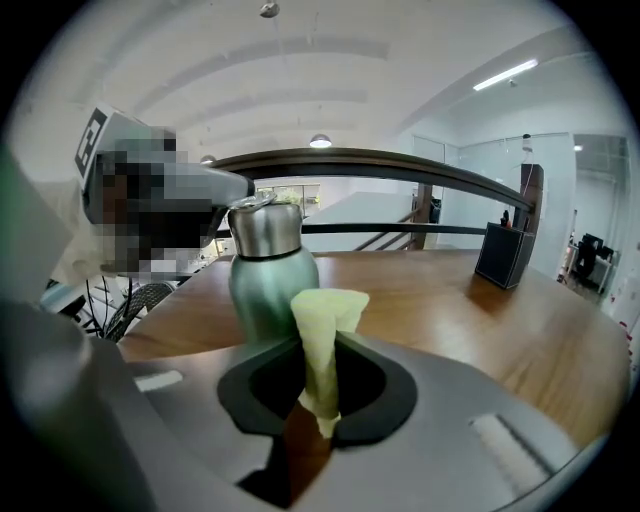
Q: What's the camera's distance to the bottle located at (262, 275)? In millimeters, please.
A: 101 mm.
Q: Which is farther from the spot the photo was taken from, the spot at pixel (240, 266) or the spot at pixel (425, 211)?
A: The spot at pixel (425, 211).
Q: Which has the lower depth value, the spot at pixel (397, 219) or the spot at pixel (205, 305)?
A: The spot at pixel (205, 305).
